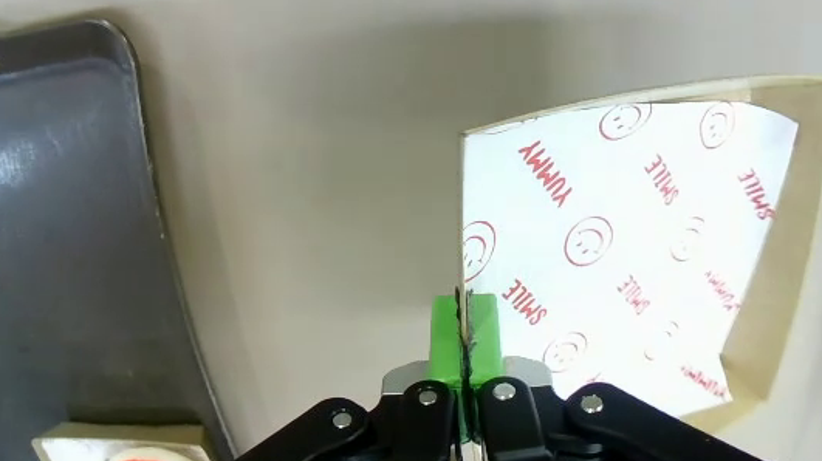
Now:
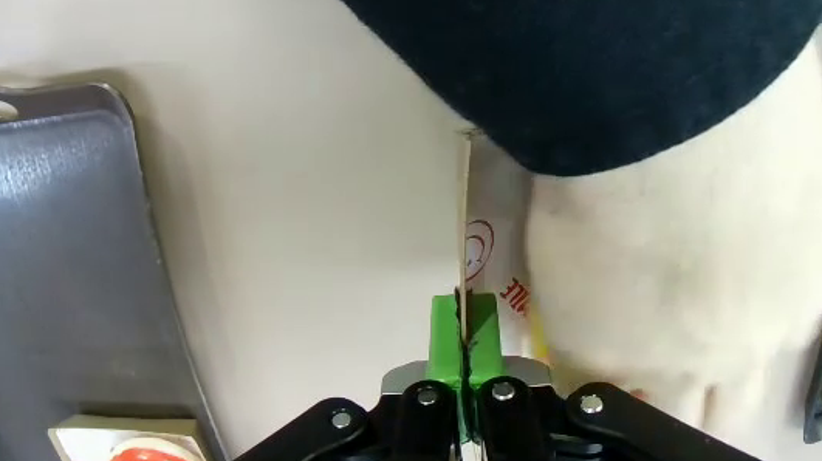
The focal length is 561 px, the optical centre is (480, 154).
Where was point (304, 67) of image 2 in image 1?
[342, 3]
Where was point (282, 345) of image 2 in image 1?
[308, 336]
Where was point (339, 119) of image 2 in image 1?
[383, 65]
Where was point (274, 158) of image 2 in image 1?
[304, 111]
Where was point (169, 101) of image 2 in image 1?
[179, 45]
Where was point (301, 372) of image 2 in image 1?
[329, 366]
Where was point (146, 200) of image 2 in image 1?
[148, 164]
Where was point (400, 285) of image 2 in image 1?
[448, 261]
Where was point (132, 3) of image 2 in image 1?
out of view
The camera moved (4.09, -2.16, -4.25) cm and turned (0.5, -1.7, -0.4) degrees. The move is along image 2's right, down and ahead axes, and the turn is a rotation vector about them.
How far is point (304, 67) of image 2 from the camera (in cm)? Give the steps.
Match in image 1: (342, 3)
Lens distortion: small
Corrected for the turn = (342, 3) rotated by (-0.5, 1.7, 0.4) degrees = (361, 8)
Parallax in y = 8 - 67 = -59 px
Pixels from centre = 8 - 154 = -146 px
Depth = (focal length · move down - pixels from centre · move ahead) / parallax = (561 · (-2.16) - (-146) · (-4.25)) / (-59) = (-1211.76 - 620.5) / (-59) = -1832.26 / (-59) = 31.1 cm
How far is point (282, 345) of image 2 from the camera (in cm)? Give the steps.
Match in image 1: (308, 336)
Lens distortion: too large to triangulate
Depth by eye ≈ 33.8 cm
